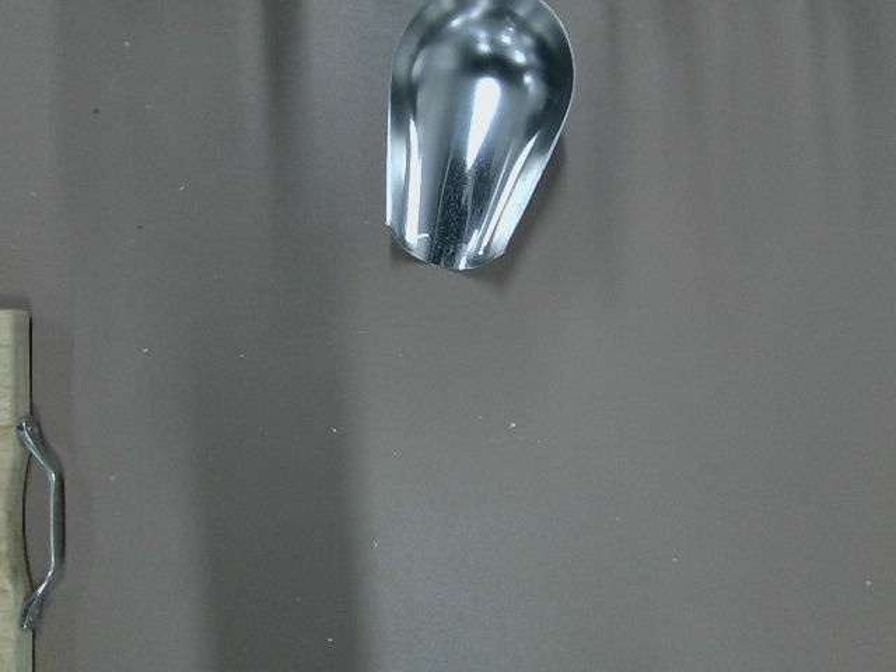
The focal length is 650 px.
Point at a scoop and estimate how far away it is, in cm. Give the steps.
Location: (483, 73)
Edge pixels: (388, 130), (557, 137)
Size in the image = sqrt((557 - 388)**2 + (137 - 130)**2) = 169 px
Real size ~ 9.1 cm
Distance from the camera = focal length * real size / size in the image = 650 * 9.1 / 169 = 35.0 cm
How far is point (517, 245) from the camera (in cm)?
37.6
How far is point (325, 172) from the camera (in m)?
0.376
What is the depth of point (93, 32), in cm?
37.8
